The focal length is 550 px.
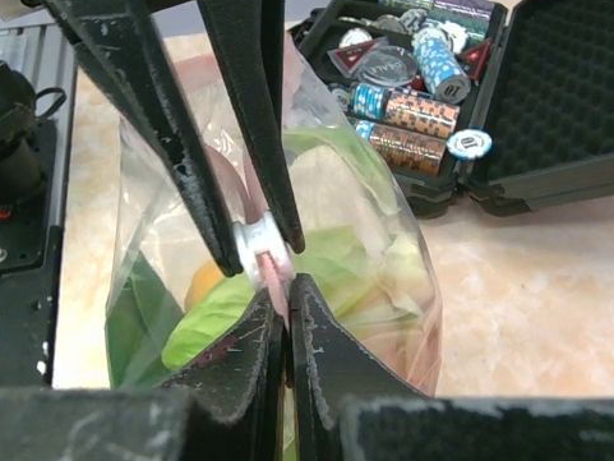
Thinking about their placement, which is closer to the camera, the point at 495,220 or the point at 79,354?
the point at 79,354

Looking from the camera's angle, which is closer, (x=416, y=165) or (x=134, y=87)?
(x=134, y=87)

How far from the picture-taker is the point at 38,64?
68.2 centimetres

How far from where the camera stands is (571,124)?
19.03 inches

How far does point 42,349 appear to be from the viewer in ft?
1.468

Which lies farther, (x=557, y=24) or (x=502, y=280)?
(x=557, y=24)

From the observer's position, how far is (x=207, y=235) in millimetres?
119

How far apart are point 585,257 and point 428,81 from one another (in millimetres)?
226

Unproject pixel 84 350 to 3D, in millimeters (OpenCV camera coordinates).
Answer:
(-181, 97, 450)

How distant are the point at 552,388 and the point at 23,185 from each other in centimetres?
49.7

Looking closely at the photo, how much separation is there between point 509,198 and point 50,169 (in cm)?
44.7

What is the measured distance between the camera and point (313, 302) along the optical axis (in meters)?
0.121

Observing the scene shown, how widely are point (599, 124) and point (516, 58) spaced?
17.6cm

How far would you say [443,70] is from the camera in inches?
21.56

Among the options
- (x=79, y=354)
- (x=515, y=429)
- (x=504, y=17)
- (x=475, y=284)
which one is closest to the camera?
(x=515, y=429)

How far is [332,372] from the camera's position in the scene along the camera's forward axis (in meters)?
0.084

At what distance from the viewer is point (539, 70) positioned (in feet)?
1.853

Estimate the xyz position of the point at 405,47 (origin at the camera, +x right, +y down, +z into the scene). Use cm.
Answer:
(10.9, -20.3, 60.6)

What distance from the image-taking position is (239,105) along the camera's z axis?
0.105 meters

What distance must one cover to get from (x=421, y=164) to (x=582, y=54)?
0.213m

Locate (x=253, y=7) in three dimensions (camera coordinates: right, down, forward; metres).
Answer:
(-0.010, -0.041, 0.099)

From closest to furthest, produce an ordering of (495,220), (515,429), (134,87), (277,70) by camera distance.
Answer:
(515,429) → (134,87) → (277,70) → (495,220)

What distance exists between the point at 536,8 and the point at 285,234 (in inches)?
25.62
